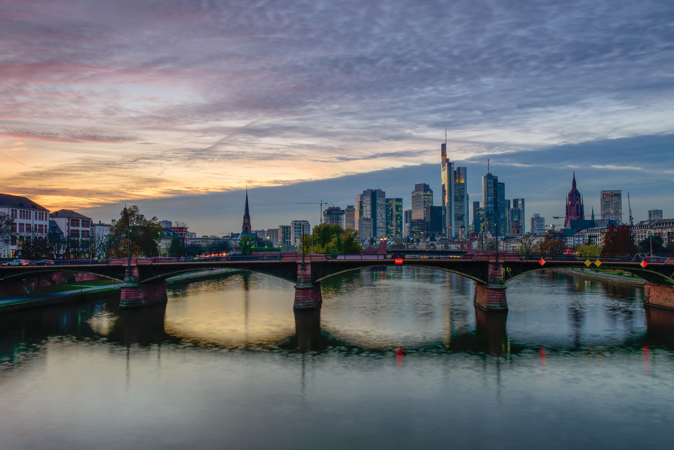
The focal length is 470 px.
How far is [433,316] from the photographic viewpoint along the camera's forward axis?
229ft

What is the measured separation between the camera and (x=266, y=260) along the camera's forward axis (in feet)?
260

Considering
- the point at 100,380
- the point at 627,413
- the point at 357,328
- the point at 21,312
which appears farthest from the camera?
the point at 21,312

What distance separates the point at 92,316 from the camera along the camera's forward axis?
2800 inches

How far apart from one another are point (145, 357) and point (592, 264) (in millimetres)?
60910

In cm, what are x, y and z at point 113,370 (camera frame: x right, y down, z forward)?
(-2045, 1330, 4250)

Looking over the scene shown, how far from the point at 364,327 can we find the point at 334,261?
16.2 m

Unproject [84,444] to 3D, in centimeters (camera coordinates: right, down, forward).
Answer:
(-1492, 1298, 2753)

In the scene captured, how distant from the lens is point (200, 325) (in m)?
64.0

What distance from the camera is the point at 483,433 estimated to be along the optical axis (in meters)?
29.0

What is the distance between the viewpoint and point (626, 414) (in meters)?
31.9

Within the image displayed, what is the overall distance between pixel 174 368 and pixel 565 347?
132 ft

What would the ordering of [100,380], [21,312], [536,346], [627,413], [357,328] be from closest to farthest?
[627,413]
[100,380]
[536,346]
[357,328]
[21,312]

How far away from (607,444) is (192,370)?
32845mm

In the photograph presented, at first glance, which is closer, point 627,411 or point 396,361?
point 627,411

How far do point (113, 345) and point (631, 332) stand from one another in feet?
203

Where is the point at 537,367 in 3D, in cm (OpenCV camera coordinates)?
(1845, 1313, 4281)

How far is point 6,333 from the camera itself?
5809 centimetres

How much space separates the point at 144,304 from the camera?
79.1 meters

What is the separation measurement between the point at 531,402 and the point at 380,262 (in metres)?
39.3

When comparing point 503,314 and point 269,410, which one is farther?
point 503,314

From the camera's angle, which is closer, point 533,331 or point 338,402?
point 338,402

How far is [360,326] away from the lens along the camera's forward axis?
2436 inches
